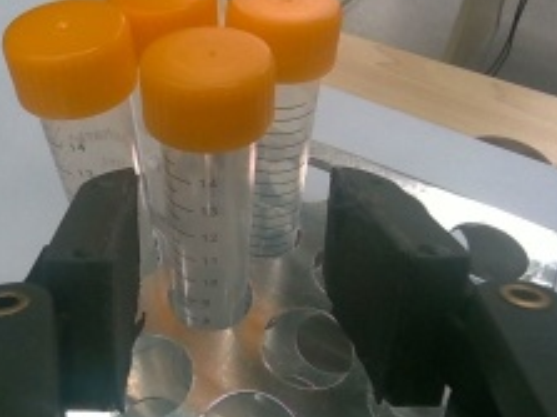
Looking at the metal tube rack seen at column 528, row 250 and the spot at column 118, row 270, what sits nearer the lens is the spot at column 118, row 270.
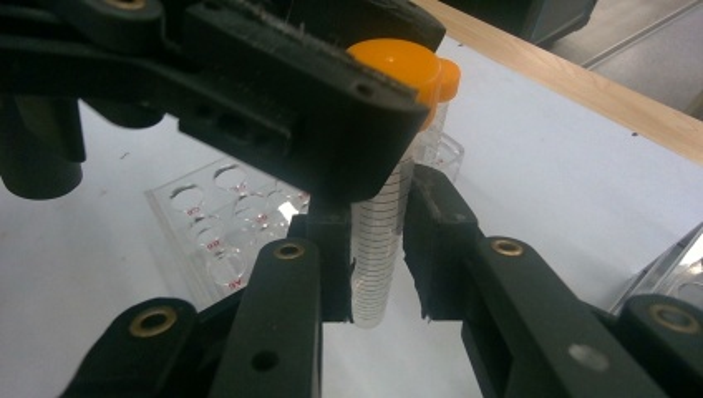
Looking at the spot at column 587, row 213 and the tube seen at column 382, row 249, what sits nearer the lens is the tube seen at column 382, row 249.
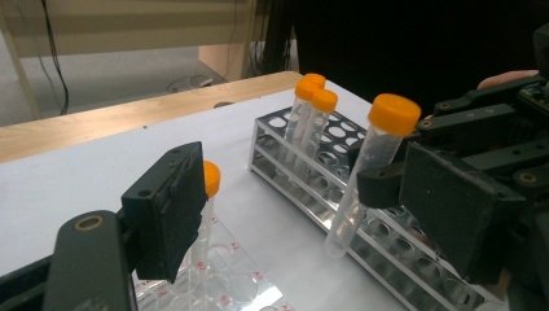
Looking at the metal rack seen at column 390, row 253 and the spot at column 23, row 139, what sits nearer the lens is the metal rack seen at column 390, row 253.
